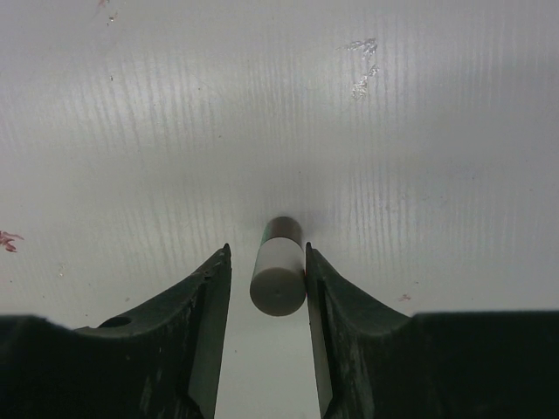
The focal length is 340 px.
**Question:** What's the z-distance of pixel column 54, row 272 from the camera in cm?
**Answer:** 21.3 centimeters

**Question:** Please tell me the depth of pixel column 485, row 135 as seen from the camera. Answer in cm.
**Answer:** 18.2 centimeters

**Question:** What's the depth to pixel column 423, row 204 in cm?
**Answer:** 19.4 centimeters

**Question:** From where this photo was taken, how far away is pixel column 448, row 234 in cm?
**Answer:** 19.9 centimeters

**Question:** Depth reading at pixel column 472, row 60 in cm?
**Answer:** 17.2 centimeters

